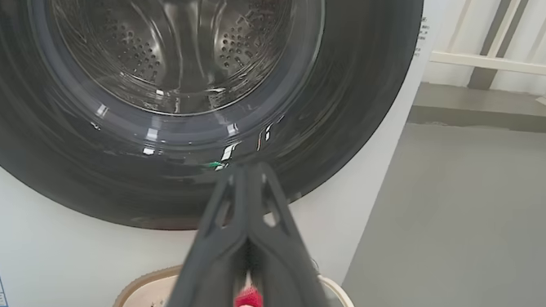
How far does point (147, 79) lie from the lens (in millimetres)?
457

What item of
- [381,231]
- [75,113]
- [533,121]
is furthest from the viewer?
[533,121]

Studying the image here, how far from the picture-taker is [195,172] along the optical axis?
1.571 ft

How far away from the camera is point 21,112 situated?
38.2 cm

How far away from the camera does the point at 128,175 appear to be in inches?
17.86

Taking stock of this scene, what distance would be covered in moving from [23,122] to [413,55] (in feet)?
1.351

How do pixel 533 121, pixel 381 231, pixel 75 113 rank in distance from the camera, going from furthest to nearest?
pixel 533 121
pixel 381 231
pixel 75 113

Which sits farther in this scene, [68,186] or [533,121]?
[533,121]

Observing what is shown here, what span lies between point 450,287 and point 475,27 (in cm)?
99.3

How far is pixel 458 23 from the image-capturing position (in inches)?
55.14

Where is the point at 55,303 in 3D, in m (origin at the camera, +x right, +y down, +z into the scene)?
(-0.310, 0.215, 0.553)

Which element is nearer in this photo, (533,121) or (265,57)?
(265,57)

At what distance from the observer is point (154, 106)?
0.470 m

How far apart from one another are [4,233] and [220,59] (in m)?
0.339

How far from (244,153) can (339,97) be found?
13.3 cm

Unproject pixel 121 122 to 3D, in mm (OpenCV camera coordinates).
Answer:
(-175, -36, 449)

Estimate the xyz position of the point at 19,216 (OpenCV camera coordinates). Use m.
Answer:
(-0.301, 0.076, 0.454)

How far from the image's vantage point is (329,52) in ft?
1.494

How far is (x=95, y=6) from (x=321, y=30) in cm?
24.5

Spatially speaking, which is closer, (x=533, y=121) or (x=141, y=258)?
(x=141, y=258)

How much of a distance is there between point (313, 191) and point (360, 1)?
245 mm

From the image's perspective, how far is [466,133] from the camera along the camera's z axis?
1.518 m

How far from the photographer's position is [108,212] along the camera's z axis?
44.8cm
